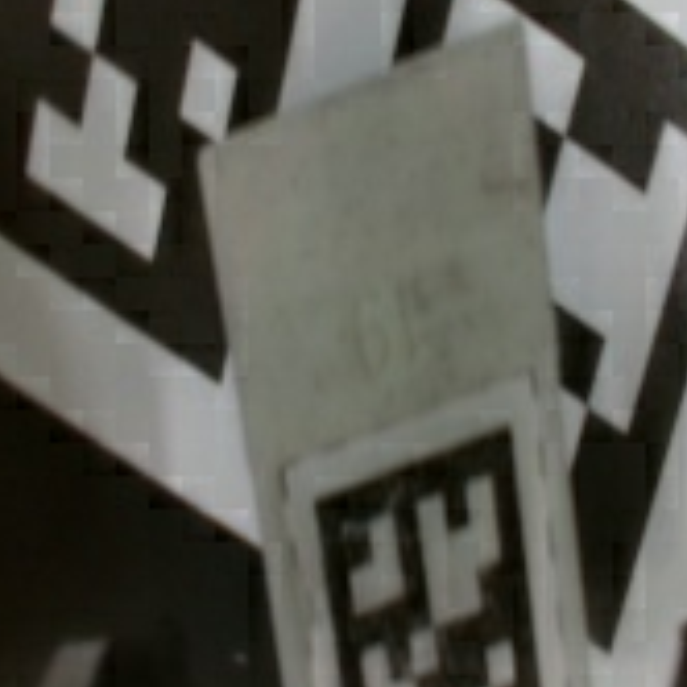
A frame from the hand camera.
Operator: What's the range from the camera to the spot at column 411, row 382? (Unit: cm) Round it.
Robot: 6 centimeters.
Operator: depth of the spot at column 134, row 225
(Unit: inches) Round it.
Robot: 4 inches.
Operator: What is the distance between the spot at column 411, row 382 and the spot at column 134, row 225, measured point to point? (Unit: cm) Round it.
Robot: 5 centimeters.
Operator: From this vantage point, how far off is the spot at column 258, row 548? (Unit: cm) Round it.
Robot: 10 centimeters.
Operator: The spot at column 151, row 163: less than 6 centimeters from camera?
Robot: No.
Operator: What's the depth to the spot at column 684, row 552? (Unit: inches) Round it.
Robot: 4 inches.
